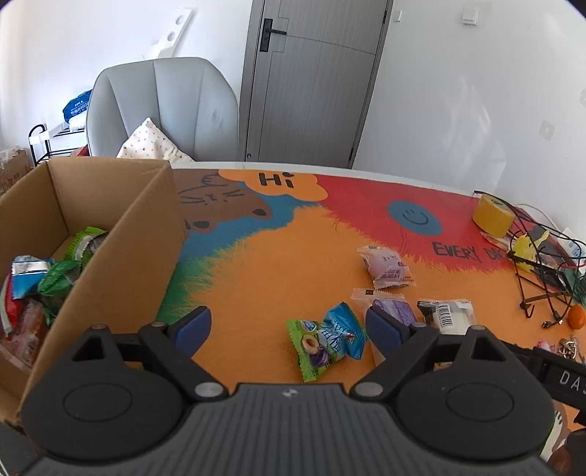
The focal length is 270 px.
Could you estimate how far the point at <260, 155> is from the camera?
1844 millimetres
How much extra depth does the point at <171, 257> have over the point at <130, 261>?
60 millimetres
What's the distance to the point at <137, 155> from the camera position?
624 millimetres
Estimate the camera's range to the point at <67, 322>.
83 millimetres
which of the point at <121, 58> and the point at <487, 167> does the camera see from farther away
The point at <121, 58>
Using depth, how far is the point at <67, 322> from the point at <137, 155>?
684 millimetres
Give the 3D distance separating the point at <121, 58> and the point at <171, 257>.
1820 millimetres
